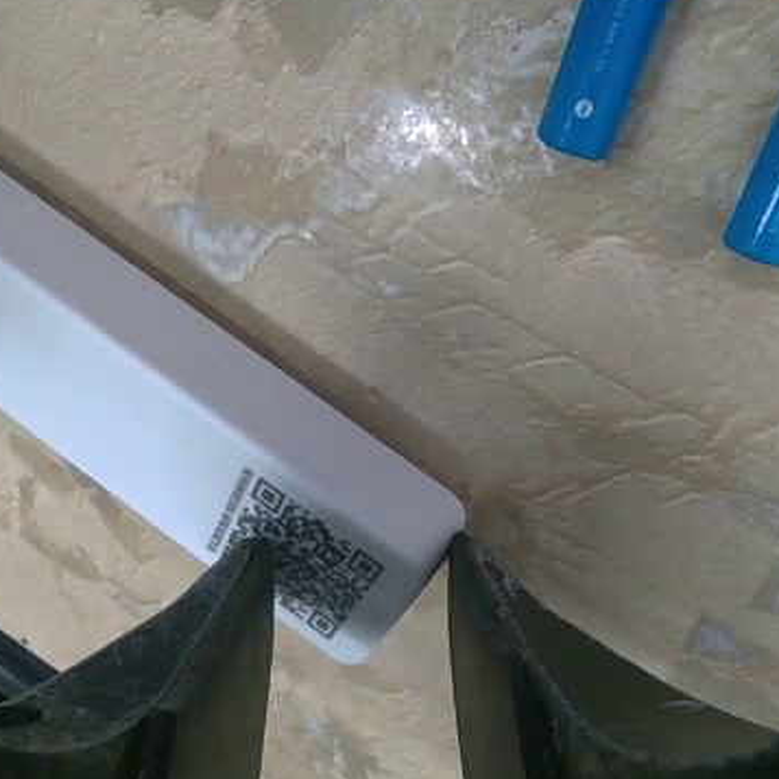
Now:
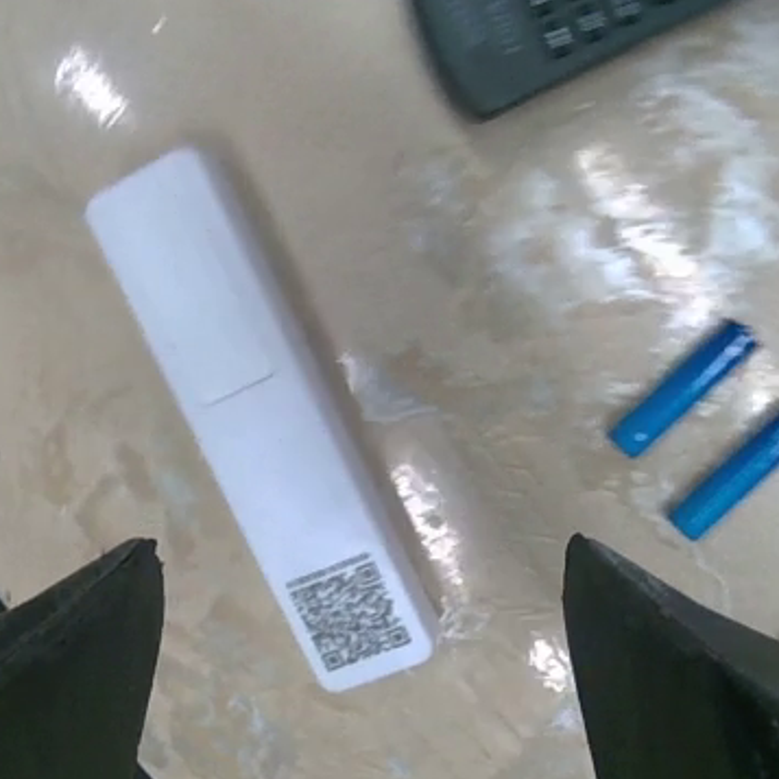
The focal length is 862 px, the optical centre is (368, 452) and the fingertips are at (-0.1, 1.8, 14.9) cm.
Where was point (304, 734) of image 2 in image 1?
[371, 730]
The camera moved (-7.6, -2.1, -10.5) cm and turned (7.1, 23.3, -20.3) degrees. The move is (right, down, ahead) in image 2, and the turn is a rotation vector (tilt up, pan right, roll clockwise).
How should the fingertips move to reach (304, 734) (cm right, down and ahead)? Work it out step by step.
Match in image 1: (371, 730)
Lens distortion: small
Without the rotation = (371, 730) rotated by (-7.1, -23.3, 20.3) degrees = (-143, 805)
Disparity in x = -143 - 304 = -447 px
Pixels from centre = -143 - 368 = -511 px
Depth = (focal length · move right - pixels from centre · move ahead) / disparity = (862 · (-7.6) - (-511) · (-10.5)) / (-447) = (-6551.2 - 5365.5) / (-447) = -11916.7 / (-447) = 26.7 cm
Right of the camera = (x - centre x) · depth / focal length = (304 - 368) · 26.7 / 862 = -2.0 cm
Down from the camera = (y - centre y) · depth / focal length = (734 - 452) · 26.7 / 862 = 8.7 cm
From the fingertips = (right, down, depth) - fingertips = (-2.0, 8.7, 26.7) - (-0.1, 1.8, 14.9) = (-1.9, 6.9, 11.8) cm
Would closing now pinch that exact spot? no
